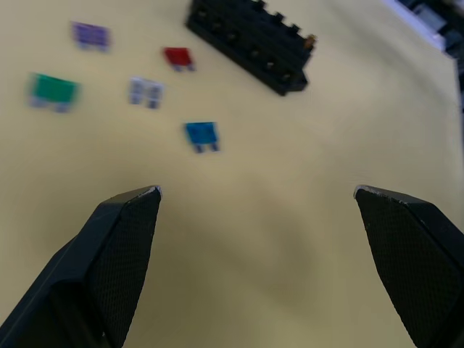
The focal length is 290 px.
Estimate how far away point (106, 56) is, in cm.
17.8
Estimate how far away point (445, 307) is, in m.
0.060
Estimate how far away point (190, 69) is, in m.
0.203
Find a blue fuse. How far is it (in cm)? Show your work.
Pixel: (201, 133)
Opposite edges: (187, 138), (217, 136)
Apparent size = sqrt((217 - 187)^2 + (138 - 136)^2) = 30 px
Real size ≈ 1.8 cm
Distance = focal length * real size / apparent size = 290 * 1.8 / 30 = 17.4 cm
